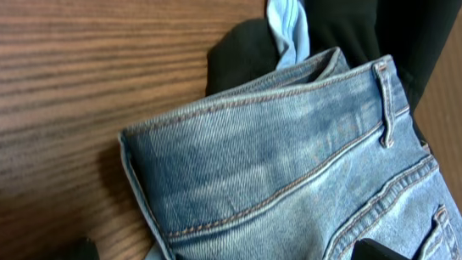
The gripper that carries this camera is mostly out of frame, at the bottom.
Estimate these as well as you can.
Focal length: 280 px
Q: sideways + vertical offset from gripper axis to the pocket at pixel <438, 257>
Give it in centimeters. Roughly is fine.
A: 12 cm to the right; 5 cm down
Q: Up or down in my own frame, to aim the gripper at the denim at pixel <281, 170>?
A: Up
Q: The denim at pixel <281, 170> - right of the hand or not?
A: Yes
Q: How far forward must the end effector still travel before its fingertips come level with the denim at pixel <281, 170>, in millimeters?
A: Around 17 mm
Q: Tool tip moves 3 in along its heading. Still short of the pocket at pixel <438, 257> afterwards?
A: No
